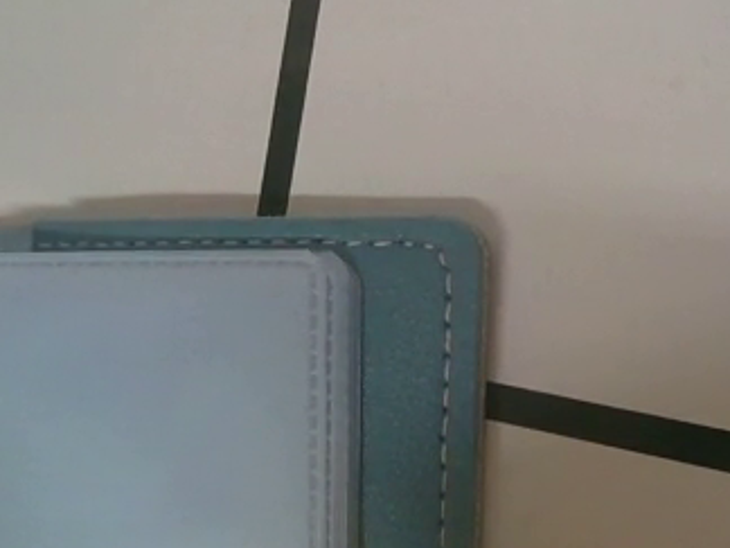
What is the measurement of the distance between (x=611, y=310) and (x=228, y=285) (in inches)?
1.56

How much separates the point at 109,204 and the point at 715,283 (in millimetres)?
74

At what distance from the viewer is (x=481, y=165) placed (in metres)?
0.096

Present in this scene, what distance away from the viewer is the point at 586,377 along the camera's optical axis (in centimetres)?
8.9

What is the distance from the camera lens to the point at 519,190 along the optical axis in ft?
0.307

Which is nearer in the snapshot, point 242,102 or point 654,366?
point 654,366

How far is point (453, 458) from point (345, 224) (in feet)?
0.092

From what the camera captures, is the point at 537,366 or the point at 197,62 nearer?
the point at 537,366

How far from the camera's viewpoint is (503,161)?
0.095m

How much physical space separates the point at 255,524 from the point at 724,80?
0.065 metres

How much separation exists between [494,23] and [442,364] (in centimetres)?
3.7

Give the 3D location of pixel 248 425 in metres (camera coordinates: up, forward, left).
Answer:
(-0.016, 0.092, 0.012)

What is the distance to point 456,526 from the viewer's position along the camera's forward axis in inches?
3.52

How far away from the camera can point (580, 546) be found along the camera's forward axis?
0.088 metres

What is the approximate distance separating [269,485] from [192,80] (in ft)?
0.168

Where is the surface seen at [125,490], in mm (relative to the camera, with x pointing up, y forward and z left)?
(-24, 98, 26)

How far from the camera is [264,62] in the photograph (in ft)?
0.355

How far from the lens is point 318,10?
0.106 metres

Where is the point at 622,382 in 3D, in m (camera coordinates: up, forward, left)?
(-0.011, 0.087, -0.026)

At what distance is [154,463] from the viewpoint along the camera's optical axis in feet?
0.316
